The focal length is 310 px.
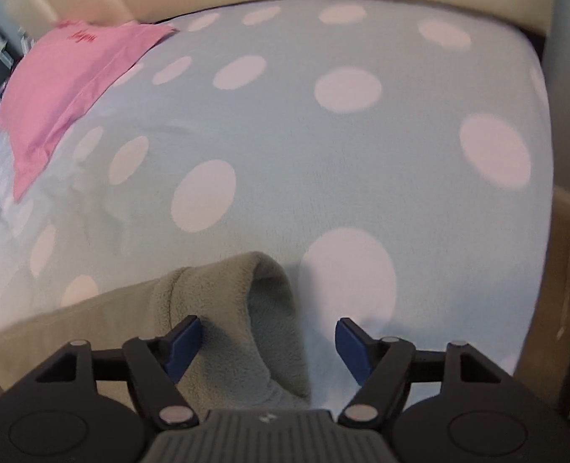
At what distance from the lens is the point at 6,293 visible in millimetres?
320

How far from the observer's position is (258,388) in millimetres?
128

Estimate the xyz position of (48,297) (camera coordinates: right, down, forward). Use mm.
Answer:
(-271, 73, 279)

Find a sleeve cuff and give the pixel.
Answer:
(258,302)

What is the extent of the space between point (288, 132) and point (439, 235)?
0.498 feet

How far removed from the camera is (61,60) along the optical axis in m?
0.477

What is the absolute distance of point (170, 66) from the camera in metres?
0.445

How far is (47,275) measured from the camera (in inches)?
11.75

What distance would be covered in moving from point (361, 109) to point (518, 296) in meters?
0.194

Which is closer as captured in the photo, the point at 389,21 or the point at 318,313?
the point at 318,313

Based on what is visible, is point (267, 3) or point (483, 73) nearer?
point (483, 73)

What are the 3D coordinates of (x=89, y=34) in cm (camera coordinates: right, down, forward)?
(-44.1, -46.5, 51.0)

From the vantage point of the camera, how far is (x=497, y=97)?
226mm

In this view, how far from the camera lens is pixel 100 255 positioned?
0.279m

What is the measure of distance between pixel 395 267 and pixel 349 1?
429 millimetres

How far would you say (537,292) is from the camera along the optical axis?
151 millimetres

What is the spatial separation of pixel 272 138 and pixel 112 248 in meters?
0.187

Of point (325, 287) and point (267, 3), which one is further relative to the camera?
point (267, 3)
